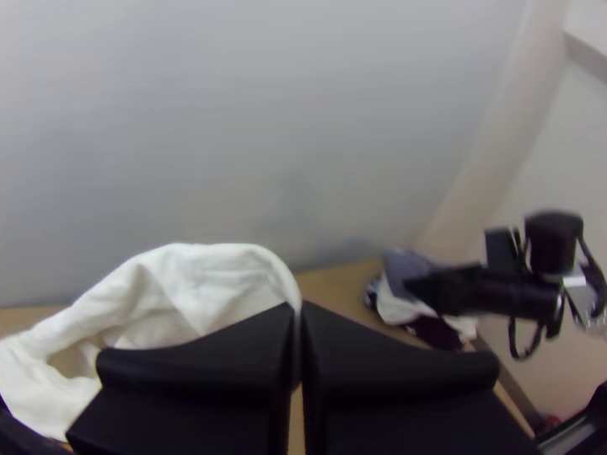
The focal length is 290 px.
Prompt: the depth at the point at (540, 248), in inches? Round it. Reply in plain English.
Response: The point at (540, 248) appears at a camera distance of 9 inches.

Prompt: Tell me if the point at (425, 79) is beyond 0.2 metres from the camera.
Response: yes

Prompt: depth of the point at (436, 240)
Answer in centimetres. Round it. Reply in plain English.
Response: From the lens, the point at (436, 240) is about 125 centimetres away.

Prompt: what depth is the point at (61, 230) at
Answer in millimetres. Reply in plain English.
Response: From the lens, the point at (61, 230) is about 369 millimetres away.

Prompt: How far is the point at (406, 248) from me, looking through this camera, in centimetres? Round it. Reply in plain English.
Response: In this image, the depth of the point at (406, 248) is roughly 110 centimetres.

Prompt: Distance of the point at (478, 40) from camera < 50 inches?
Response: yes

